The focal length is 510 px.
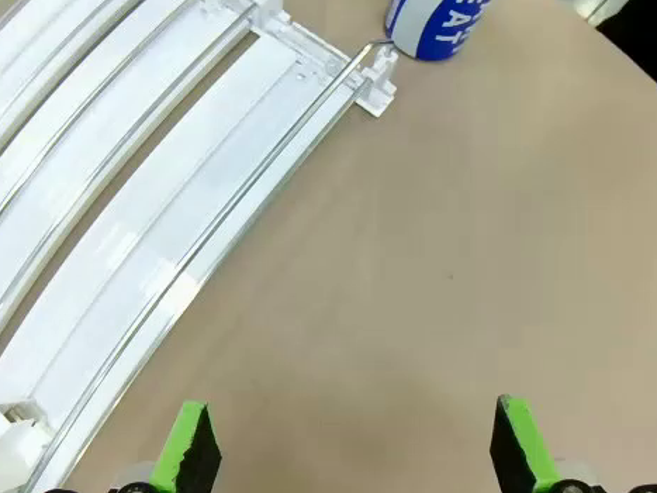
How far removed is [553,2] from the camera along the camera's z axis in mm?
311

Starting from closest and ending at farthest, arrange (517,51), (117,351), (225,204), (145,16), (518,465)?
(518,465) < (117,351) < (225,204) < (145,16) < (517,51)

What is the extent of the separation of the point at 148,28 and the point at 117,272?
145 mm

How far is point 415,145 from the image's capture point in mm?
276

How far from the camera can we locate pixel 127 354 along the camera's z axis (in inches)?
9.23

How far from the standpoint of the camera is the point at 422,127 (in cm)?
27.9

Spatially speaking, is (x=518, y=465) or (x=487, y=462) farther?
(x=487, y=462)

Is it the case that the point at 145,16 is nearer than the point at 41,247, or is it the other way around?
the point at 41,247

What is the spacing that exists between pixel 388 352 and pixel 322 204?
0.272ft

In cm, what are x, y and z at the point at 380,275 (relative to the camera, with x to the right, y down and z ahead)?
(2.7, 1.5, 25.9)

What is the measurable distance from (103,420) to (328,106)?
7.95 inches

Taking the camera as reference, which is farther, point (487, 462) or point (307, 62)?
point (307, 62)

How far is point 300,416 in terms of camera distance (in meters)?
0.241

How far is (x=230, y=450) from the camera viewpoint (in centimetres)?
23.3

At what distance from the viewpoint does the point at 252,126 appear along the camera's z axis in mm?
264

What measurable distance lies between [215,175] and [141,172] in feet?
0.132

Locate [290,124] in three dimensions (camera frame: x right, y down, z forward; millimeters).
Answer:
(-21, -65, 267)

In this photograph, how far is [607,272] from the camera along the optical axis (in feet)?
0.896

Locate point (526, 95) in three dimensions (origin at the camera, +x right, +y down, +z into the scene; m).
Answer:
(0.122, -0.095, 0.291)

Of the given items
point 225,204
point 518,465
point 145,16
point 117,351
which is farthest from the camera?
point 145,16

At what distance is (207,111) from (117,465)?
190 mm

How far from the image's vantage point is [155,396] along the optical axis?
23.6 centimetres

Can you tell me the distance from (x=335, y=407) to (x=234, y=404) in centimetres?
5.0
